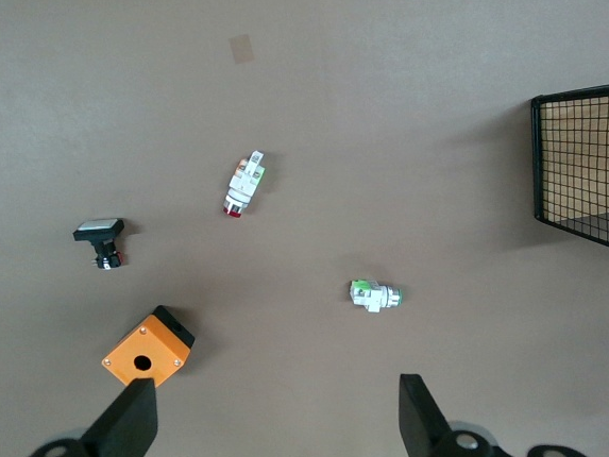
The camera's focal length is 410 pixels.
Looking through the camera, the spot at (497, 121) is about 51 cm away.
As the crow flies, the spot at (159, 401) to the spot at (263, 444) is 17 cm.
From the lens, the spot at (159, 401) is about 59 cm away.
